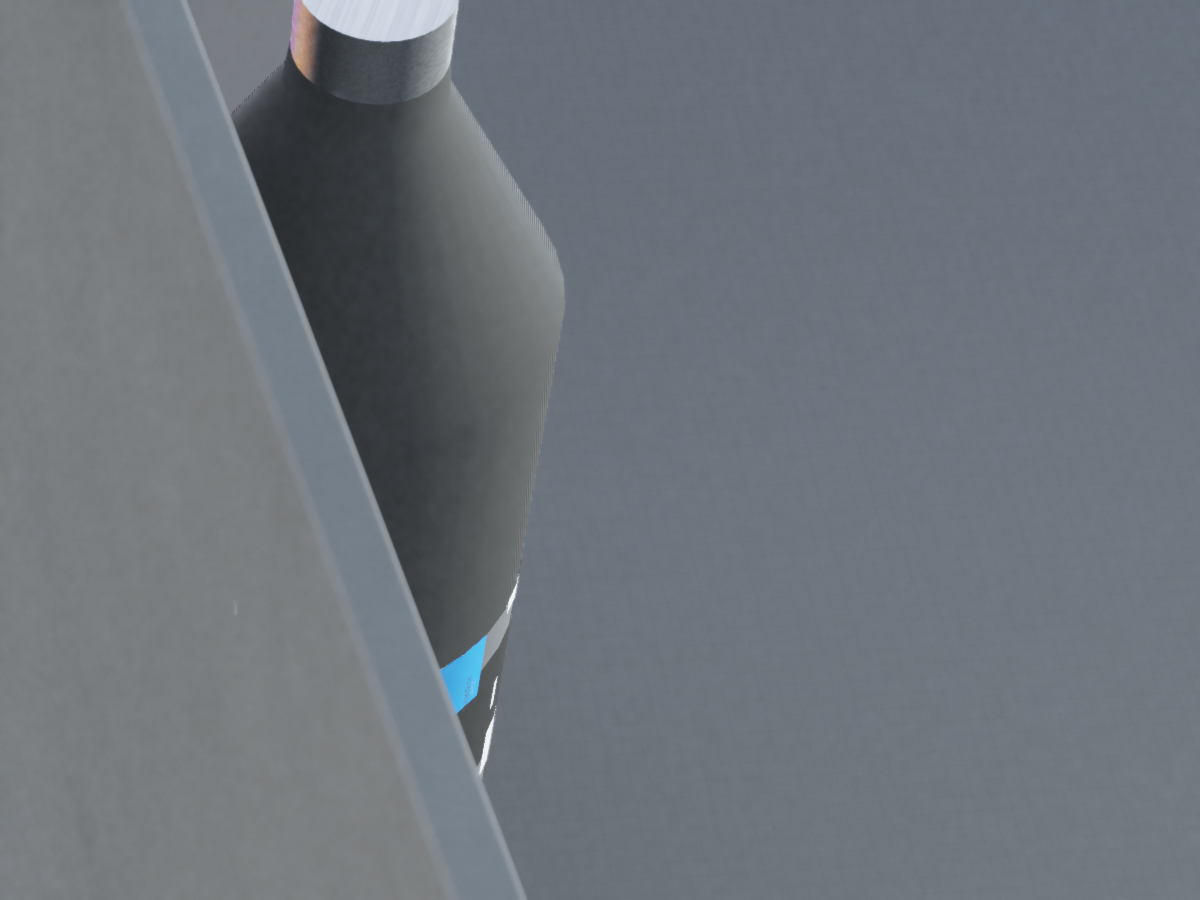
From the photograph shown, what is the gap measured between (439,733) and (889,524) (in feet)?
5.198

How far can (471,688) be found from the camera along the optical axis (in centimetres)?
88.1

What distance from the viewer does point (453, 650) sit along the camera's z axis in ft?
2.828

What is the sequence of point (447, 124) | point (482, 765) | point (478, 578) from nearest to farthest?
1. point (447, 124)
2. point (478, 578)
3. point (482, 765)

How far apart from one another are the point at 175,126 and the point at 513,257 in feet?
1.045

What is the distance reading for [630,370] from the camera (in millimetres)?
2058

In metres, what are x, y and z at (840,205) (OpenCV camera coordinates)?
(0.124, -0.126, 2.153)

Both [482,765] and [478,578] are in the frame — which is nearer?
[478,578]

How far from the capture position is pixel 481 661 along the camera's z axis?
0.877 metres

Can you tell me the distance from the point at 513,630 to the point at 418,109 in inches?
46.25

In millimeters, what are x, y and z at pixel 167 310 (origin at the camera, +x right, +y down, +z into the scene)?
(-52, -17, 506)

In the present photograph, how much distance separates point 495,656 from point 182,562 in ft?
1.203

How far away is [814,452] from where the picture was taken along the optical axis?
2.037 metres

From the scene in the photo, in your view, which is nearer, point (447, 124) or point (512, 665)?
point (447, 124)

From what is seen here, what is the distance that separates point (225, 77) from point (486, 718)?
343mm

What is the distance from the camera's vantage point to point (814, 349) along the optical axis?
208.3cm

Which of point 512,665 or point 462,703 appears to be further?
point 512,665

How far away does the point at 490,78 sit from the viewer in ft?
7.162

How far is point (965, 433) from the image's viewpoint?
2058 millimetres

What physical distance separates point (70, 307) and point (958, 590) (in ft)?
4.749

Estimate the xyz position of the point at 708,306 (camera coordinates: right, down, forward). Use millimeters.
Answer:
(54, -72, 2094)

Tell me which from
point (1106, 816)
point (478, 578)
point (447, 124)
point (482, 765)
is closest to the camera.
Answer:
point (447, 124)

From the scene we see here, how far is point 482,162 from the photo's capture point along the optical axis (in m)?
0.798
